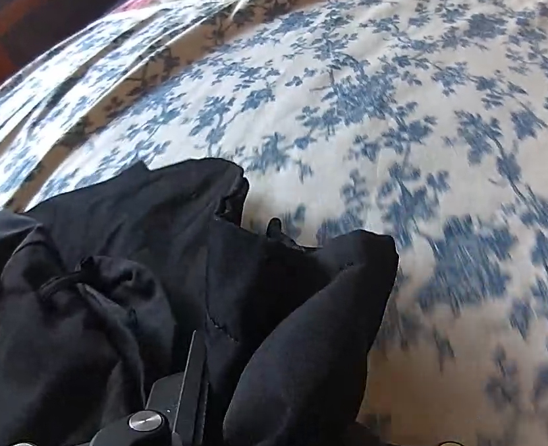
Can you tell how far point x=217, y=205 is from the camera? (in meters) 0.212
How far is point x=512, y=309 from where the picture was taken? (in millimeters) 171
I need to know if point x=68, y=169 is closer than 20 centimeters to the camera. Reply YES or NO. NO
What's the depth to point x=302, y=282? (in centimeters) 15.0
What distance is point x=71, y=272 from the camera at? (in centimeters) 19.8
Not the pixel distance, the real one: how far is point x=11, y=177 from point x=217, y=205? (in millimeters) 325
